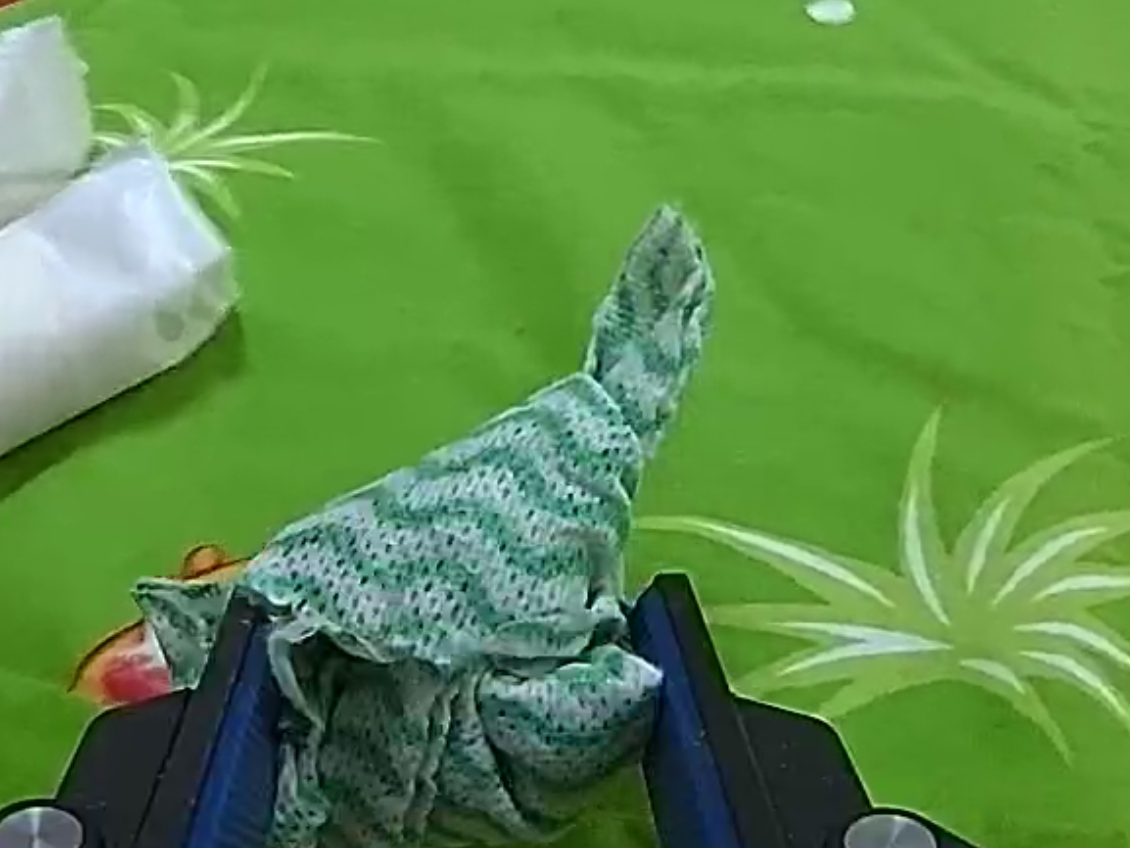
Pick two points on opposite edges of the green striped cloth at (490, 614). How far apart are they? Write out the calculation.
Actual size ≈ 3.5 cm
Opposite edges: (391, 476), (606, 777)
Size in the image = √((606 - 391)² + (777 - 476)²) = 370 px
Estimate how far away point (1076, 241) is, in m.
0.190
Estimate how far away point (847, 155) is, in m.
0.218
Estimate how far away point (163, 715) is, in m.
0.094
